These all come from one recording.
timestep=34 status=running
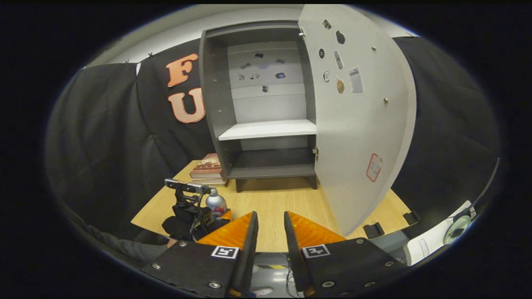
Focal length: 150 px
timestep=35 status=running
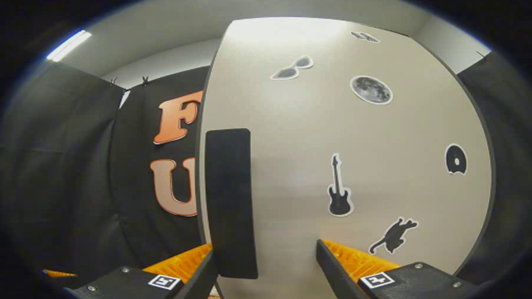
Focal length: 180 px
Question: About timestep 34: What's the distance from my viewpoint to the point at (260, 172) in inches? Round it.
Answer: 25 inches

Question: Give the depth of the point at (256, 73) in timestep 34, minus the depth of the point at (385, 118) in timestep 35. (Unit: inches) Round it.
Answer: 21 inches

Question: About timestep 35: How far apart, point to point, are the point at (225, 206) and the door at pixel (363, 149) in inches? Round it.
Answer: 6 inches

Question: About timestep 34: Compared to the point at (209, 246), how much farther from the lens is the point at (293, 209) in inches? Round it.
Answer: 17 inches

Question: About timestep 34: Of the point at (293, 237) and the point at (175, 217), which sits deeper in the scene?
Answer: the point at (175, 217)

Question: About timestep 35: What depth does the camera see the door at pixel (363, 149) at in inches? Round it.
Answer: 6 inches

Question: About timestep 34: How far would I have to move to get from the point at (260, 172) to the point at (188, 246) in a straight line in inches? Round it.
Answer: 23 inches

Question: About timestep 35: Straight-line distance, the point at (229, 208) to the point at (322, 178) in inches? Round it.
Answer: 4 inches

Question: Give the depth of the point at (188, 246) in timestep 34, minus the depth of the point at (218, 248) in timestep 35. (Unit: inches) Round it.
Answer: -2 inches

